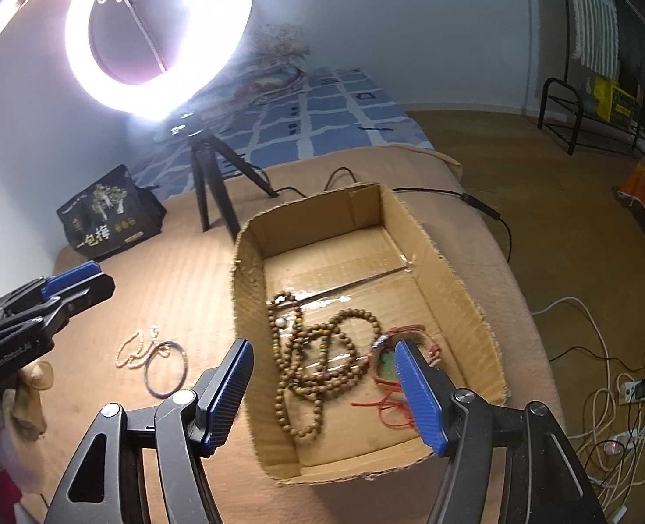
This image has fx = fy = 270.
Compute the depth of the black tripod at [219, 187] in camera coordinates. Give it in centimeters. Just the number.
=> 30.9
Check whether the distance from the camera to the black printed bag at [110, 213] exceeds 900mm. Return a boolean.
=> False
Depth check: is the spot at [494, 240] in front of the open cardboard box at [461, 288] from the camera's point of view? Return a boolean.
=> False
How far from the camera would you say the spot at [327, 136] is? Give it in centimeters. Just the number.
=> 56.0
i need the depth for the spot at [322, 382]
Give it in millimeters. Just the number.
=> 211
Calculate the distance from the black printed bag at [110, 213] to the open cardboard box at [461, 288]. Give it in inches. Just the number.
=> 21.9
